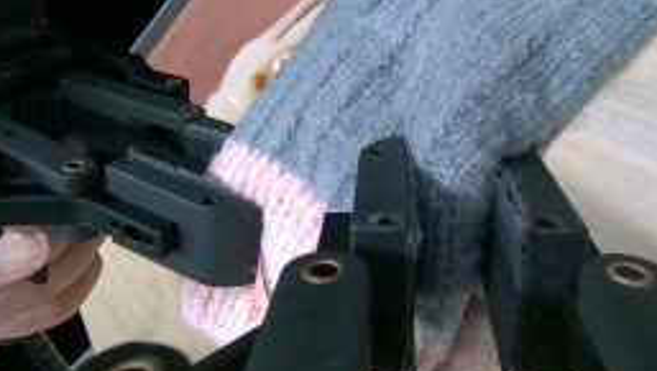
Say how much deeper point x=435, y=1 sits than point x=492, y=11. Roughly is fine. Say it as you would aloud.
one inch
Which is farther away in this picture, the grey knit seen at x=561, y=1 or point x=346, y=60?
point x=346, y=60
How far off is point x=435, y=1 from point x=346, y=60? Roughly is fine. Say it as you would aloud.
one inch
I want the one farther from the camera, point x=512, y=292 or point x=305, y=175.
point x=305, y=175
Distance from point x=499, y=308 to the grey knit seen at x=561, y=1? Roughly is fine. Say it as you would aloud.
two inches
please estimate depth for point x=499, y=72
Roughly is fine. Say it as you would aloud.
four inches
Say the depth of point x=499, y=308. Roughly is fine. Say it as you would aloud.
three inches
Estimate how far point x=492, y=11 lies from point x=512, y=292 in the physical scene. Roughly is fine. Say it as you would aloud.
two inches
